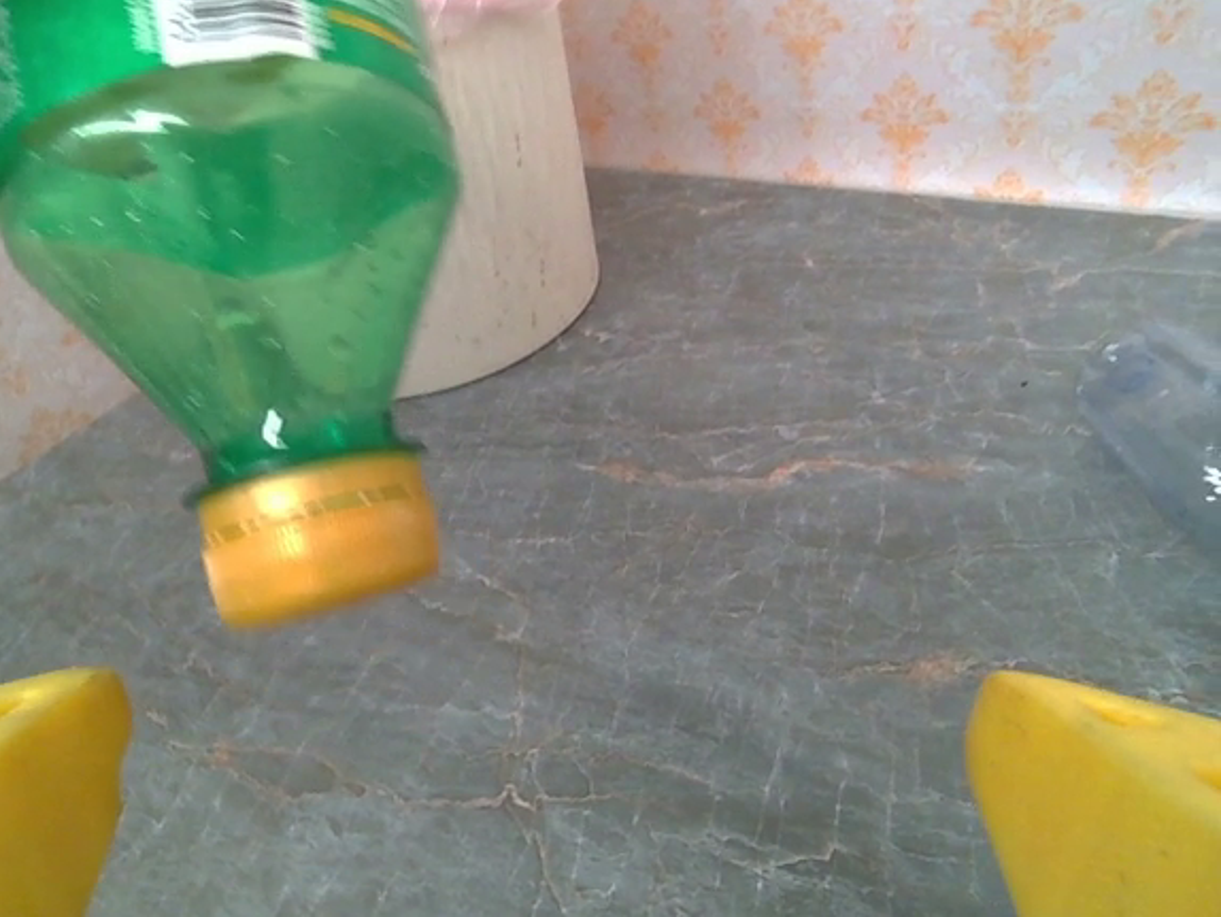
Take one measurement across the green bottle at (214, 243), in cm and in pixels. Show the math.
Physical span: about 5.6 cm
Opposite edges: (25, 273), (453, 206)
Span in pixels = sqrt((453 - 25)^2 + (273 - 206)^2) = 433 px
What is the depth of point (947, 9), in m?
0.52
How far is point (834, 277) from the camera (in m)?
0.49
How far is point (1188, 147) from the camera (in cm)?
47.4
